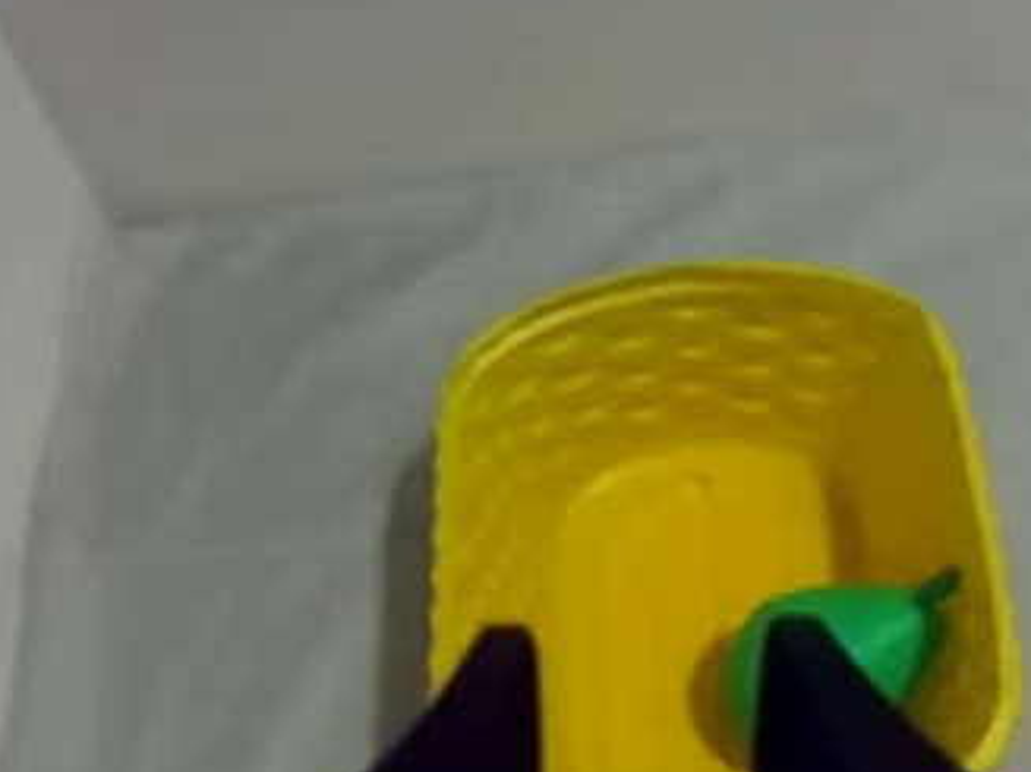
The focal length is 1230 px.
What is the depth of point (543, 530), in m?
0.53
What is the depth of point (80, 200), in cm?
67.3
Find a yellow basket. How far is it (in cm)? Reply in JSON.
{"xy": [663, 376], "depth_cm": 52.4}
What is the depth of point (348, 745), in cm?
50.6
